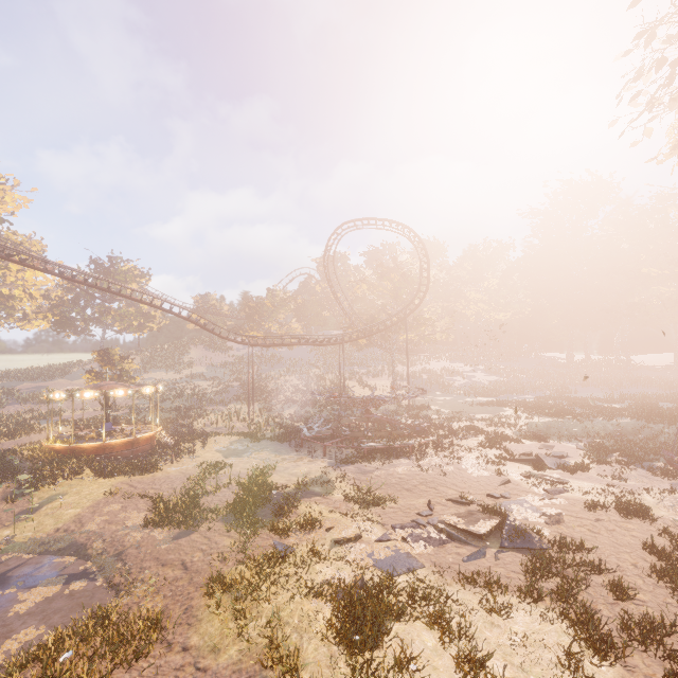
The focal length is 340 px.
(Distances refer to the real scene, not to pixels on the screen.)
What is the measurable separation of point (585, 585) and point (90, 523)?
61.9 feet

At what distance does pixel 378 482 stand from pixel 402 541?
574 centimetres

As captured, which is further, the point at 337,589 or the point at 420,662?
the point at 337,589

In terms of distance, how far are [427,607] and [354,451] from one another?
15.4m

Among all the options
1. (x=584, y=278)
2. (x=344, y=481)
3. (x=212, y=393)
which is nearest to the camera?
(x=344, y=481)

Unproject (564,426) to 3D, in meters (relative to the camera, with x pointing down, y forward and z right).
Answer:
(7.60, 29.47, 19.57)

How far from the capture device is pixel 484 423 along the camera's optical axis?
32688mm

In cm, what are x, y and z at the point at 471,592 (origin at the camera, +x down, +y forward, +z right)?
(759, 1014, 398)

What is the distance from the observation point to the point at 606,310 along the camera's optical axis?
5734 centimetres

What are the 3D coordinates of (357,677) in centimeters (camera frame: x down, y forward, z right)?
(678, 679, 37)

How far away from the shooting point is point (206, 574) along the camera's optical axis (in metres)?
10.3

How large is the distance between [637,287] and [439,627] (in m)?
74.9

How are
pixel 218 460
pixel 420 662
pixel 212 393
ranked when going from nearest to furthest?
pixel 420 662 → pixel 218 460 → pixel 212 393

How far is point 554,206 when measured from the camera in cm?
7138

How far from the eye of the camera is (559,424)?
29781mm

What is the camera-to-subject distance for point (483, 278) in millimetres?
74938

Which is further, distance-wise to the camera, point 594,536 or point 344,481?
point 344,481

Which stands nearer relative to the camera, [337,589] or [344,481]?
[337,589]

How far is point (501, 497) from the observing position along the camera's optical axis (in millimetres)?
16781

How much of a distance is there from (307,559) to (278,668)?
13.3ft

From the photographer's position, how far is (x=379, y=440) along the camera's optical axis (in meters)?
25.1

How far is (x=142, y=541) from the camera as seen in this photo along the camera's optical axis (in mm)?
13086

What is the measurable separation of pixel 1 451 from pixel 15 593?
20.5 meters
